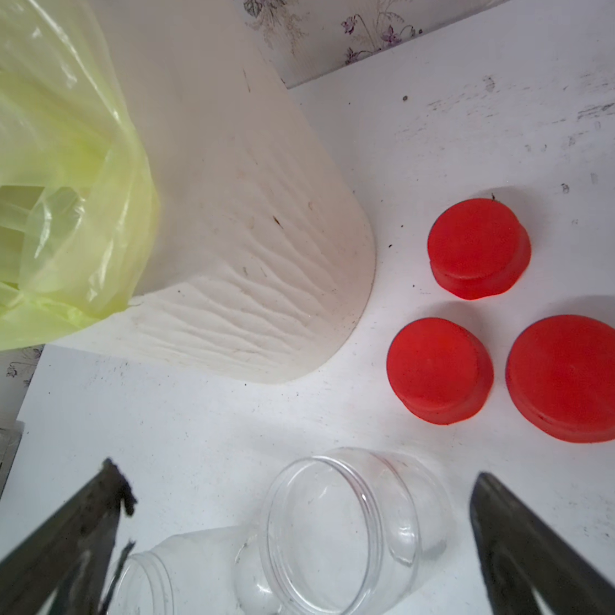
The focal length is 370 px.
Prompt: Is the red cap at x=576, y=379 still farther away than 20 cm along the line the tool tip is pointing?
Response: no

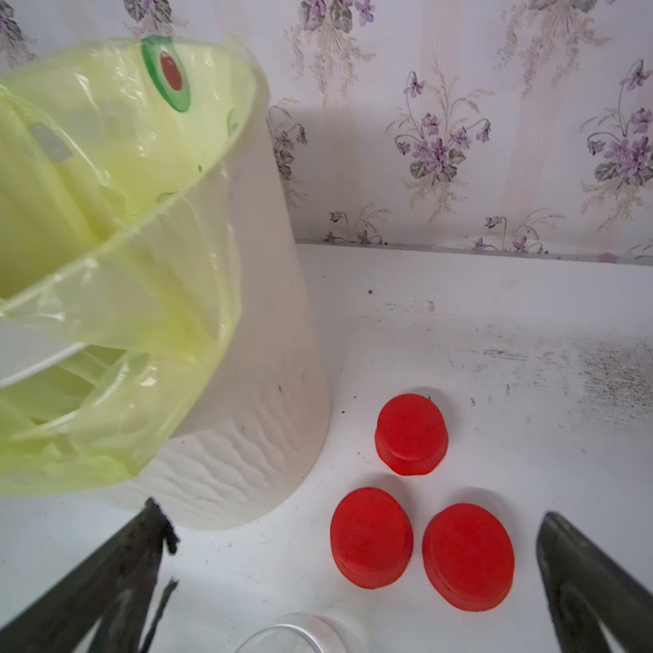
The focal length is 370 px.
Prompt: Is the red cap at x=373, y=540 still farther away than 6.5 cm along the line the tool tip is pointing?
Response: yes

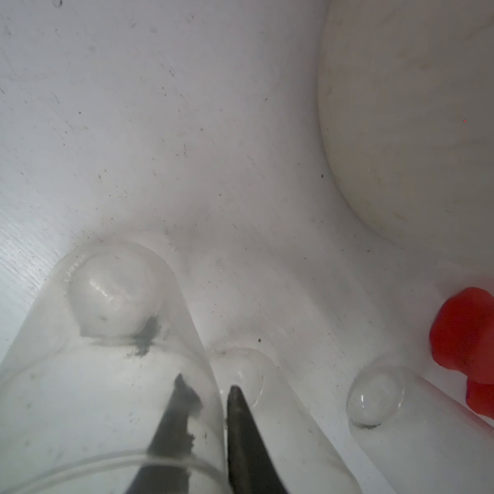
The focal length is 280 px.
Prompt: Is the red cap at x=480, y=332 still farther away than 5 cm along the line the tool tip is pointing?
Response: yes

